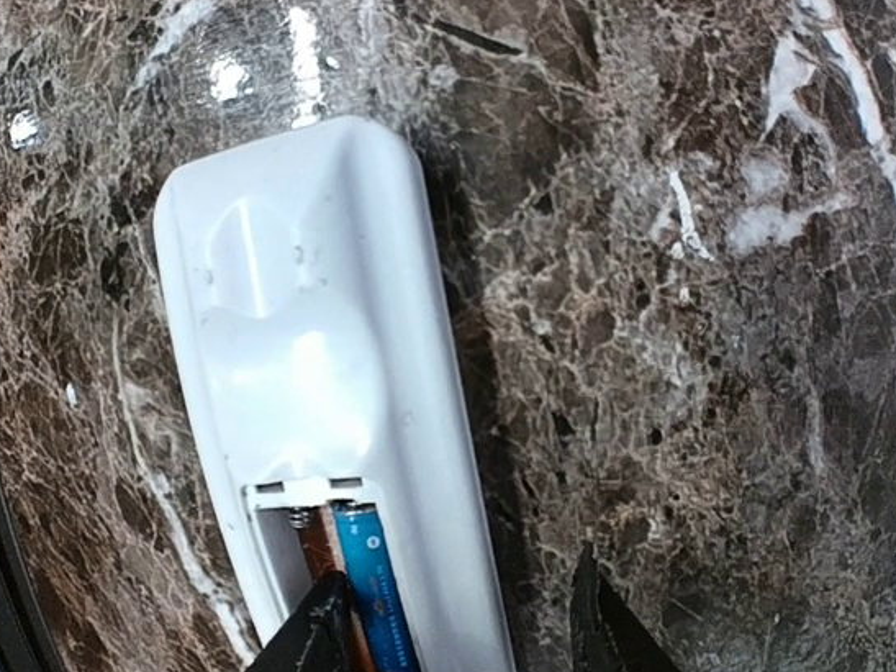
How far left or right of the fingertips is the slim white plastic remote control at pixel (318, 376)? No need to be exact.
2 centimeters left
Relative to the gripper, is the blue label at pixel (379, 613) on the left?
yes
